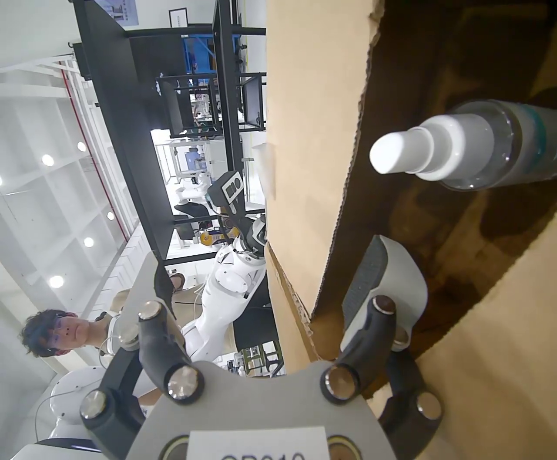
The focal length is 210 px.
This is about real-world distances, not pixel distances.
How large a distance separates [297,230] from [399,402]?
0.380ft

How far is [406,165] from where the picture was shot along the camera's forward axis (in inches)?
3.05

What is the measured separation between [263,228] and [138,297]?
0.248 meters

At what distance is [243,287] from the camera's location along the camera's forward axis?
0.430 meters

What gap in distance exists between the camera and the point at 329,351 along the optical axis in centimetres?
15.9

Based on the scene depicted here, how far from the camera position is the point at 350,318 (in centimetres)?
8.4

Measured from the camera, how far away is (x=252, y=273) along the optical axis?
0.413 meters

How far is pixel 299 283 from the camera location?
0.610ft

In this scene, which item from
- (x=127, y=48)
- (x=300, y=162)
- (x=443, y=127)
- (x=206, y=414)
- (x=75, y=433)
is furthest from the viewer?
(x=127, y=48)

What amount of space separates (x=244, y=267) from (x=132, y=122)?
0.596 m

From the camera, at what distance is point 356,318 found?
0.079 meters

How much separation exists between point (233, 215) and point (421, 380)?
326 mm

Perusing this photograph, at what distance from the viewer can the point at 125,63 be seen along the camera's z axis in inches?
23.96

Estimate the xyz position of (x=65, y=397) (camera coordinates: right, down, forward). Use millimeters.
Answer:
(-379, 305, 356)

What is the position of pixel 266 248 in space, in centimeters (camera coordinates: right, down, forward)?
(-0.6, 2.3, 26.4)

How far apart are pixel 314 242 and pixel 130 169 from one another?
2.092 ft

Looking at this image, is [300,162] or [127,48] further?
[127,48]

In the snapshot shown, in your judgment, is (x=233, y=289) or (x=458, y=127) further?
(x=233, y=289)

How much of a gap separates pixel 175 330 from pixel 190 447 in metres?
0.039

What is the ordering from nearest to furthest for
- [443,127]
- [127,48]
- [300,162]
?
[443,127]
[300,162]
[127,48]

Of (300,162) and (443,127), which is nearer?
(443,127)

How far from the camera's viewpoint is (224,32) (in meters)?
0.489

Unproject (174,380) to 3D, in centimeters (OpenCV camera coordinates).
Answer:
(-2.6, 4.0, 5.6)
